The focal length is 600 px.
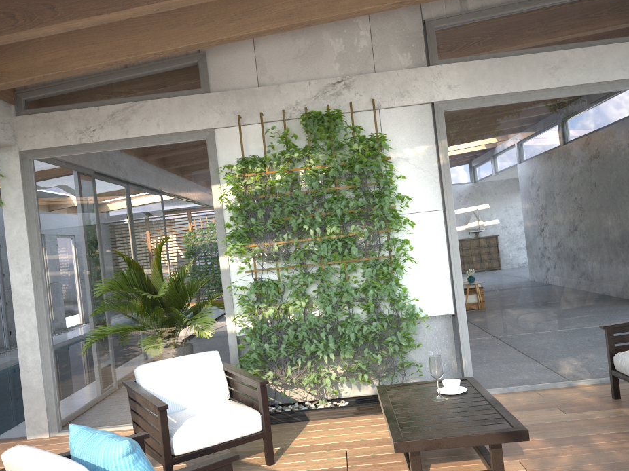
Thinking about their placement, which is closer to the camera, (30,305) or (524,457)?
(524,457)

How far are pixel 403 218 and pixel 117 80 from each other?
292 centimetres

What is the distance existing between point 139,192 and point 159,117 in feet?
2.34

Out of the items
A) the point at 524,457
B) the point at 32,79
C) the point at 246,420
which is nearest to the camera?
the point at 524,457

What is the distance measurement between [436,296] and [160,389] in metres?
2.53

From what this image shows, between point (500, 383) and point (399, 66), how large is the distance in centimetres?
299

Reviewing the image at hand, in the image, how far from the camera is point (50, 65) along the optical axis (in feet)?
16.4

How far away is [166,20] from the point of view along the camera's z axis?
16.4 feet

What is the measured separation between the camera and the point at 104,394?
5525 millimetres

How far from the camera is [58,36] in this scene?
5011mm

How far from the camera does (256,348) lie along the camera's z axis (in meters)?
5.28

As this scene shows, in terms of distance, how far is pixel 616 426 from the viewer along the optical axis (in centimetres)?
424

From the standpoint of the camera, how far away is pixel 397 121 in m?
5.46

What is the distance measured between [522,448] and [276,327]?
2269mm

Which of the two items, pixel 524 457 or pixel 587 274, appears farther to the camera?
pixel 587 274

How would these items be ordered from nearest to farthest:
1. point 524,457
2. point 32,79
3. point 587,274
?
point 524,457, point 32,79, point 587,274

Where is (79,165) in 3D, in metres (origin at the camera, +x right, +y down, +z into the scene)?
(-2.18, -0.65, 5.56)

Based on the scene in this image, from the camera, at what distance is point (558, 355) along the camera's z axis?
5.40m

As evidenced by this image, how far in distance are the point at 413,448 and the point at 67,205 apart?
3940mm

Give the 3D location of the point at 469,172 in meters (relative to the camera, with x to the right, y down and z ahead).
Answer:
(1.39, -0.57, 5.45)

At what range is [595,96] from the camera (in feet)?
17.8

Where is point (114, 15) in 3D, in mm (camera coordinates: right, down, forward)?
(-1384, -1519, 4161)

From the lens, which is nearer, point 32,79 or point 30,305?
point 32,79
